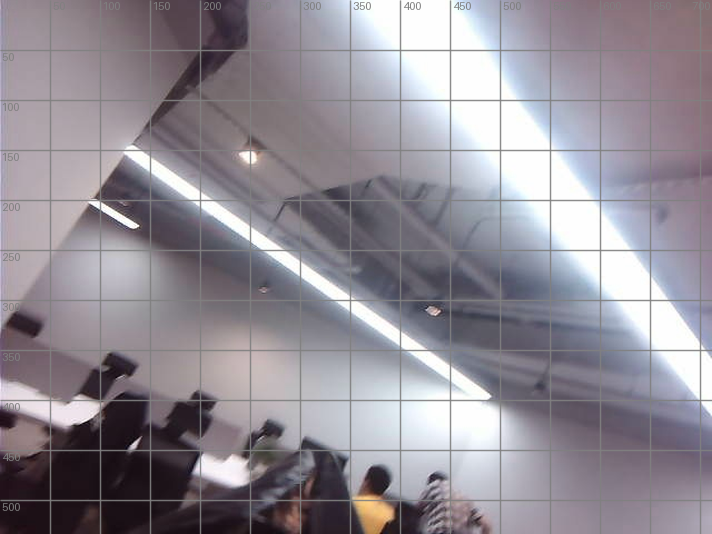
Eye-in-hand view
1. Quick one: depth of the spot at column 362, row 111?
Approximately 2.49 metres.
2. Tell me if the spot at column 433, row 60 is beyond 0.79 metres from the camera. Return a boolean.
True
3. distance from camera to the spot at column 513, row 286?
Approximately 5.13 metres.
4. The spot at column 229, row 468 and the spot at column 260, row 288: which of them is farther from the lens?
The spot at column 260, row 288.
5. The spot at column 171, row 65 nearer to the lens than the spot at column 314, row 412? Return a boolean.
True
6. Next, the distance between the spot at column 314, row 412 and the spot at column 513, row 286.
Approximately 2.72 metres.
